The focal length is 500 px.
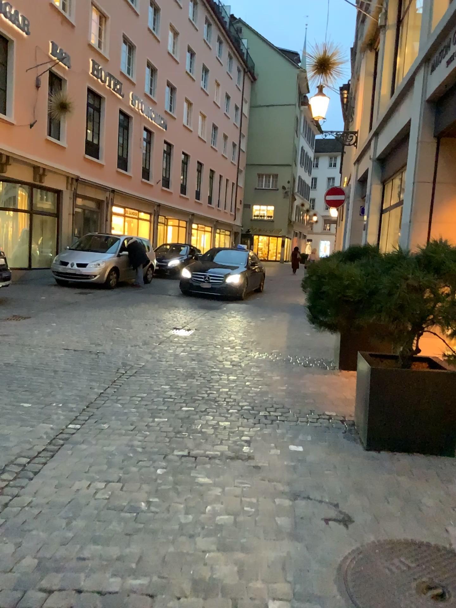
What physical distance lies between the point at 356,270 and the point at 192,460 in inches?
64.2

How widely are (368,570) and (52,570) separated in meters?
1.31

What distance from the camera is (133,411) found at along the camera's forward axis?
4086 mm

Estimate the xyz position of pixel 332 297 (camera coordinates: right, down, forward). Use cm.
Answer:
(74, 0, 355)

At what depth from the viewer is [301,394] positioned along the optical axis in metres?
4.78

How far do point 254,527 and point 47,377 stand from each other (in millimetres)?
3044

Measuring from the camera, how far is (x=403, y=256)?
11.5 ft

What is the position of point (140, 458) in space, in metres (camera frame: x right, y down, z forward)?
(-0.55, 1.01, 3.17)

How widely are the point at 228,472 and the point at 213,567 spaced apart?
36.1 inches

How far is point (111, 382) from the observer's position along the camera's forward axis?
486 centimetres

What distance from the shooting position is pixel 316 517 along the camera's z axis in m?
2.53

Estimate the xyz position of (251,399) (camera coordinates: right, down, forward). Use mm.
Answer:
(224, 924, 4582)

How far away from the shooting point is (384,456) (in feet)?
11.0

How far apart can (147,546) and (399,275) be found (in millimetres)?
2186

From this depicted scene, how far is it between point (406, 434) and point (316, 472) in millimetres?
807

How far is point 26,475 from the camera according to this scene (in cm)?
286

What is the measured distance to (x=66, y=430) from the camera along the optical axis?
358cm

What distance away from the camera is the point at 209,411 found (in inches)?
165
